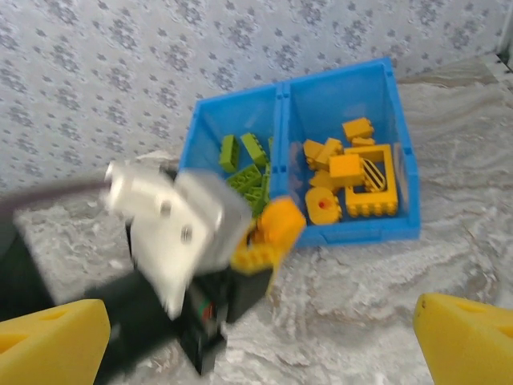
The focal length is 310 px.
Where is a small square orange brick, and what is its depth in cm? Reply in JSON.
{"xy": [346, 168], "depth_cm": 40.9}
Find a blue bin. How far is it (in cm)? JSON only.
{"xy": [323, 100], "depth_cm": 48.8}
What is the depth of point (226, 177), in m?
0.555
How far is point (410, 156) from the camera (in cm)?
33.6
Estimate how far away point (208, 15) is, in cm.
47.3
